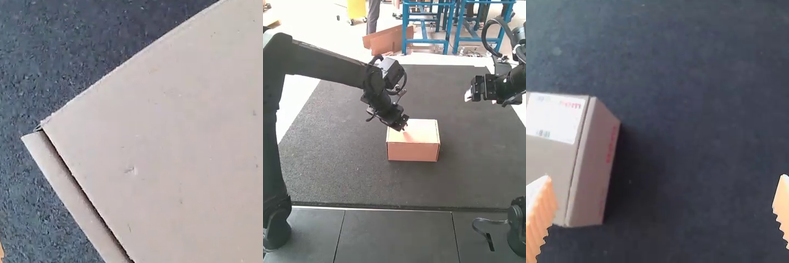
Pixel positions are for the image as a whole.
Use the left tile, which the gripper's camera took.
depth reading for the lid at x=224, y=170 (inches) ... 4.5
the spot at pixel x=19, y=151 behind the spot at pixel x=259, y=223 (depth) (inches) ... 4.1
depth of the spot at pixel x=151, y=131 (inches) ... 4.6
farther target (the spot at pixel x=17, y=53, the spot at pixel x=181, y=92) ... spot at pixel x=17, y=53
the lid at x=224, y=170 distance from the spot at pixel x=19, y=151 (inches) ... 5.2
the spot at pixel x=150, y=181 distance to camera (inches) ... 4.6
